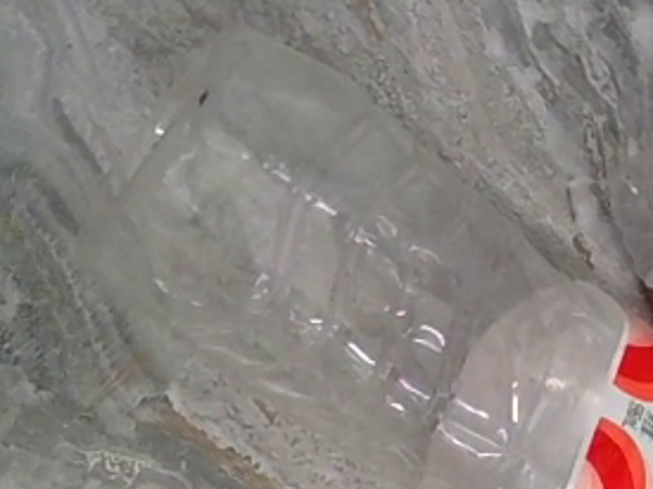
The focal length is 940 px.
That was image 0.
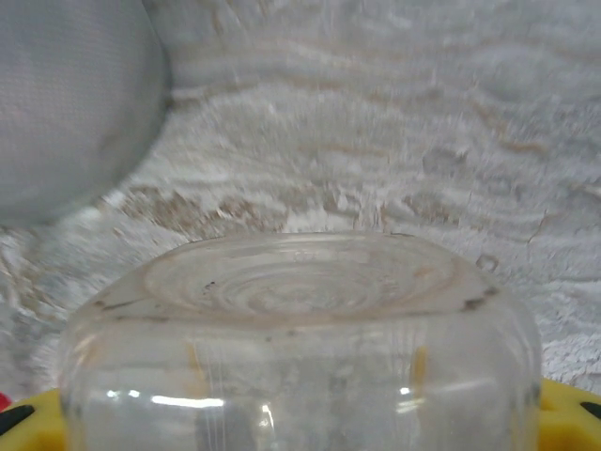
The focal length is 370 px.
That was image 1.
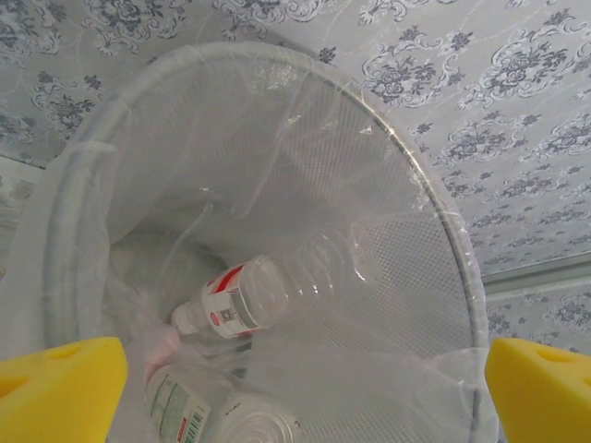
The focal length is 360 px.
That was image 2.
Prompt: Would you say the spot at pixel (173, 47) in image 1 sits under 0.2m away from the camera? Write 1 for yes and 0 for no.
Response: 0

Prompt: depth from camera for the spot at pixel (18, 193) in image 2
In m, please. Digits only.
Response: 0.336

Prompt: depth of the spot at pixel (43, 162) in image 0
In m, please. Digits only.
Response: 0.211

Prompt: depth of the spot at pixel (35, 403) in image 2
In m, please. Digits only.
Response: 0.065

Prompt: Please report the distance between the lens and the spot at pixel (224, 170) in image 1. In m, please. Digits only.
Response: 0.271

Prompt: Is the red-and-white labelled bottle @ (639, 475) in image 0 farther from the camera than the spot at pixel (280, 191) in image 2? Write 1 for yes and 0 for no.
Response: 0

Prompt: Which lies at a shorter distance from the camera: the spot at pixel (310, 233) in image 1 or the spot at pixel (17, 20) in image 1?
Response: spot at pixel (17, 20) in image 1

